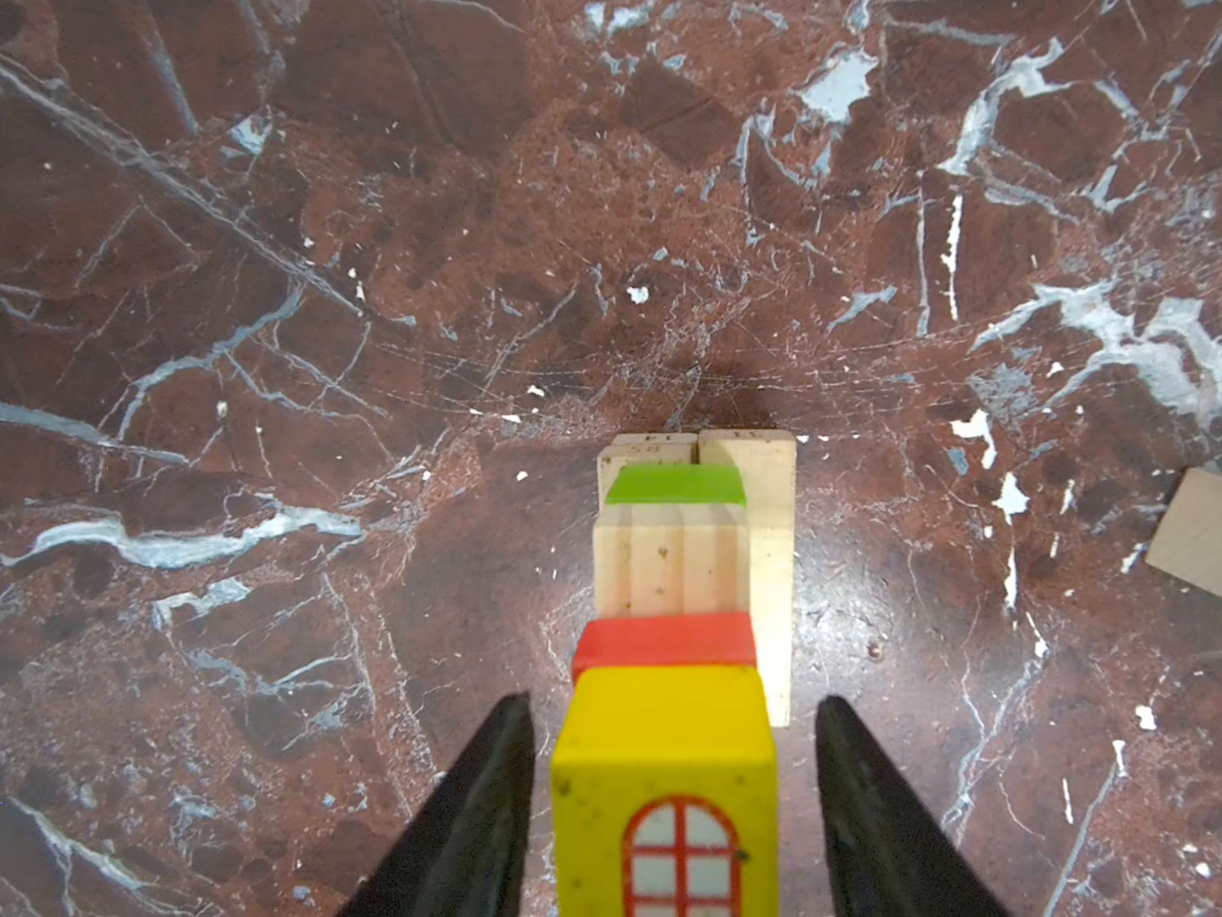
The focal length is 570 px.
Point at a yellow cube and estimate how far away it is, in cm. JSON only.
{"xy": [664, 796], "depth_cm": 7.1}
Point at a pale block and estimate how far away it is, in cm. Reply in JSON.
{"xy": [760, 451], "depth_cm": 14.5}
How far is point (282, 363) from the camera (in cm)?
17.8
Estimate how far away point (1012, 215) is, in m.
0.16
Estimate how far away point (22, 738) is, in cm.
20.2
